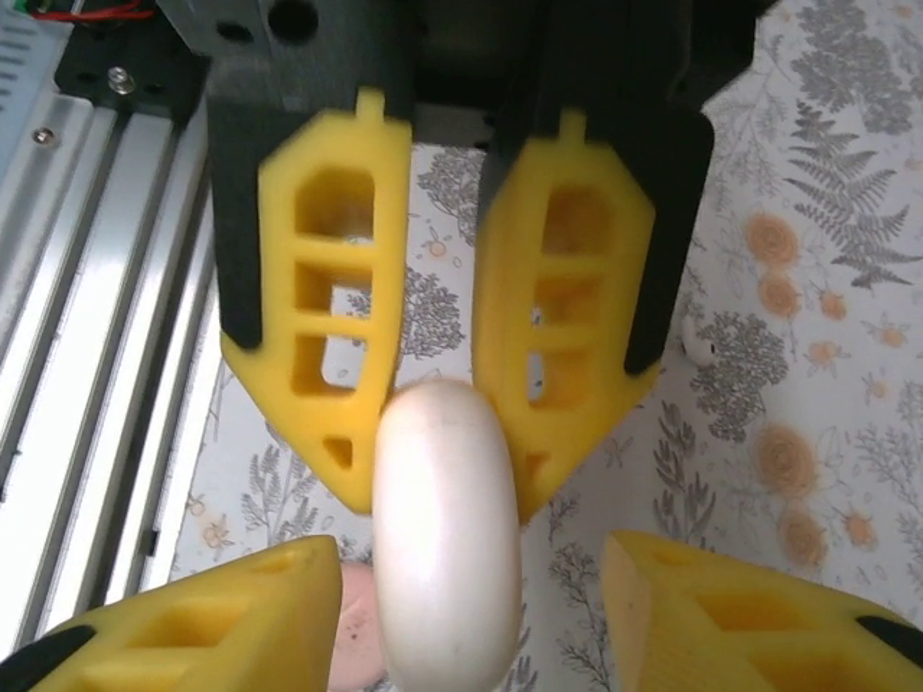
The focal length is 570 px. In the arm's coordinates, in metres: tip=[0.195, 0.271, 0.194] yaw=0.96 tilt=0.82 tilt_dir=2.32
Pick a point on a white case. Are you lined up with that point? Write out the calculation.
White case: pixel (447, 534)
Where the gripper would land if lowered vertically: (472, 560)
Gap right in the image ≈ -0.009 m
Gap up in the image ≈ 0.002 m
Image right, in the arm's axes = (cos(yaw), sin(yaw)) = (cos(0.96), sin(0.96)) = (0.574, 0.819)
Image up, in the arm's axes = (-sin(yaw), cos(yaw)) = (-0.819, 0.574)
Move = gap right * image right + gap up * image up = -0.009 * (0.574, 0.819) + 0.002 * (-0.819, 0.574) = (-0.007, -0.006) m
Goal = tip + move = (0.195, 0.271) + (-0.007, -0.006) = (0.188, 0.265) m
Distance to move = sqrt((-0.007)^2 + (-0.006)^2) = 0.009 m
Lined up (within 0.02 m)? 0.009 < 0.02, so yes
